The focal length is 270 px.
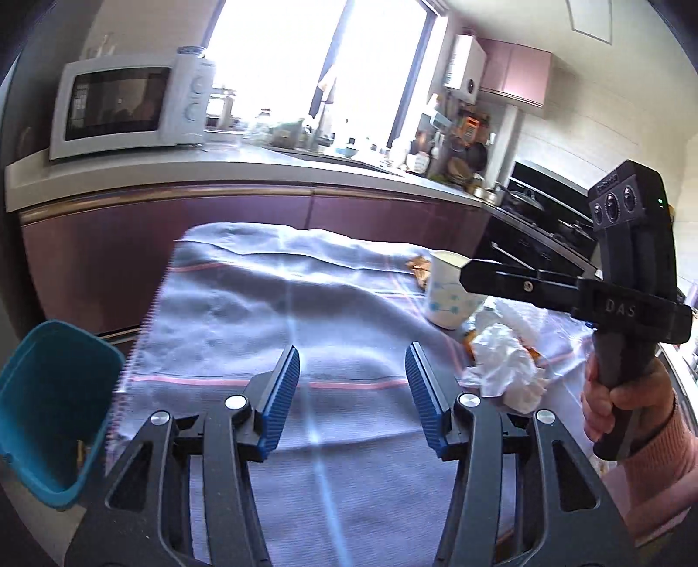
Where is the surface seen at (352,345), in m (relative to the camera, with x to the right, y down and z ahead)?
(0.000, 0.056, 0.232)

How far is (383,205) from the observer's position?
0.88 m

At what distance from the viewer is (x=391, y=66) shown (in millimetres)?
1347

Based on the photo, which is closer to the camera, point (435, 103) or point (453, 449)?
point (453, 449)

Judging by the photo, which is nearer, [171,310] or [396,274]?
[171,310]

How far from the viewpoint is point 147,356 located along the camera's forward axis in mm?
147

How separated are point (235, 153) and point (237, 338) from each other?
1.819 ft

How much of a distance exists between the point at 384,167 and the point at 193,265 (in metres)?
1.29

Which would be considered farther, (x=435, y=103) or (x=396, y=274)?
(x=435, y=103)

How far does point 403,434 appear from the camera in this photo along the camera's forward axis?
0.16 meters

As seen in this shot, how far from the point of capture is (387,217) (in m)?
0.93

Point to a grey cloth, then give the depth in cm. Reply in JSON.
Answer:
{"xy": [271, 314], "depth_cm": 23.1}

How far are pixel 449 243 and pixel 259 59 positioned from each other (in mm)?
1436

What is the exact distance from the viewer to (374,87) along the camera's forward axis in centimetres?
137.8

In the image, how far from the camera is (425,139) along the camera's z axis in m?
1.66

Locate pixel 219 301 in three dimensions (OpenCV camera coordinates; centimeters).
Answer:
(-12.0, 1.8, 22.0)

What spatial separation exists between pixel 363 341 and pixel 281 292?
0.294 feet

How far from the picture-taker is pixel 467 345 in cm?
26.4
